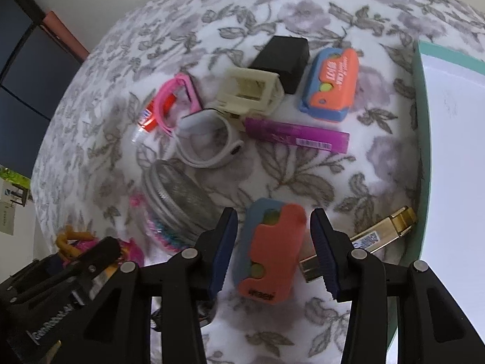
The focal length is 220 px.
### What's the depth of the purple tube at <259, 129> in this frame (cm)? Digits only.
16.6

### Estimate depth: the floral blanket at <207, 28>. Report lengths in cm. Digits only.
27.0

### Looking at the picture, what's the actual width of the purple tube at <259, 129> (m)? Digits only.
0.016

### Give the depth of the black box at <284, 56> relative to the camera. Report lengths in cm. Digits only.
17.1

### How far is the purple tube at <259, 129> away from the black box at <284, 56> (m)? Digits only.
0.068

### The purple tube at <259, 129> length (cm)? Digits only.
8.0

